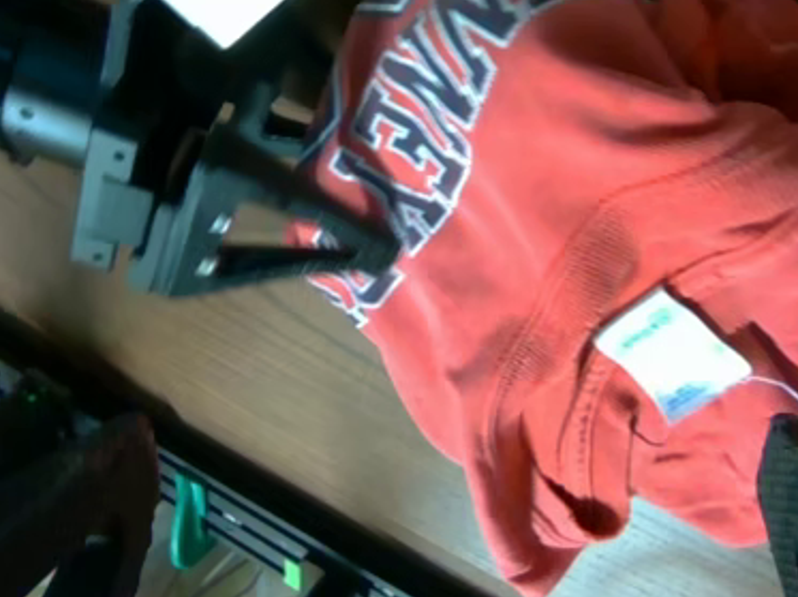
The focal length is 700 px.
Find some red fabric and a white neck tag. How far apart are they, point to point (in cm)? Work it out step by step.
Red fabric: pixel (702, 157), depth ≈ 17.6 cm
White neck tag: pixel (660, 343), depth ≈ 19.8 cm
Gap in the image plane ≈ 5.1 cm
Depth gap = 19.8 − 17.6 = 2.2 cm
Distance = √(gap in the image plane² + depth gap²) = √(5.1² + 2.2²) = 5.6 cm
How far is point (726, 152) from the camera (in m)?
0.174
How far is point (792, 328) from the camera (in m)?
0.188
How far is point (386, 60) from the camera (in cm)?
21.8
